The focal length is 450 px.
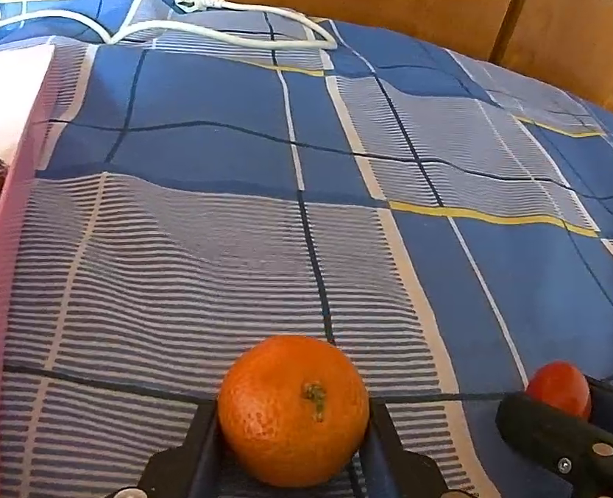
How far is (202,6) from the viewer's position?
1.338 feet

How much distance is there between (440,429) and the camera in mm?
135

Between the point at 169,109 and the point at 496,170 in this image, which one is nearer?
the point at 169,109

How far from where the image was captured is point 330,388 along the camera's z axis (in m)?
0.101

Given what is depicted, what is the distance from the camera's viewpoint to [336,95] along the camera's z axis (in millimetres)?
306

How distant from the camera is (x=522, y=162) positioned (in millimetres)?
302

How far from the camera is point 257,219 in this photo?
195 millimetres

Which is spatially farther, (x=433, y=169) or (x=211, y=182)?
(x=433, y=169)

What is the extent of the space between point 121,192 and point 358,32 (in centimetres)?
33.1

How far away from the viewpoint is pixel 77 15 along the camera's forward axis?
34.6 cm

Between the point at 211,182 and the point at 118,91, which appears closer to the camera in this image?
the point at 211,182

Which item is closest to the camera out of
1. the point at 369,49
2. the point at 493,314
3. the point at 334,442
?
the point at 334,442

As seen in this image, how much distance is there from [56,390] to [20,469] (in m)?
0.027

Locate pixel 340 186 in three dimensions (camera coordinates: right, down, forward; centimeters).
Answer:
(1.7, -3.2, 22.9)

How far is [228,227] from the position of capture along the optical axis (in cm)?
18.7

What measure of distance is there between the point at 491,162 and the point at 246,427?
0.847ft

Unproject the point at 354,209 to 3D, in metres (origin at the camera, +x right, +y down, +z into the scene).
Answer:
(0.023, -0.019, 0.216)

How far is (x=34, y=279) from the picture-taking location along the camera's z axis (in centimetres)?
14.3

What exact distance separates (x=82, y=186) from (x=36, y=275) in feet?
0.186

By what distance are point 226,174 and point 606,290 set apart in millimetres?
217

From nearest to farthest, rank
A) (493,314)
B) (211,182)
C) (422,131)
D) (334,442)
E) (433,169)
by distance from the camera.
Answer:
(334,442), (493,314), (211,182), (433,169), (422,131)

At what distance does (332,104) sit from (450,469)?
9.42 inches

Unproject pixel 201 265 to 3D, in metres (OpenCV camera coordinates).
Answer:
(-0.039, 0.006, 0.167)
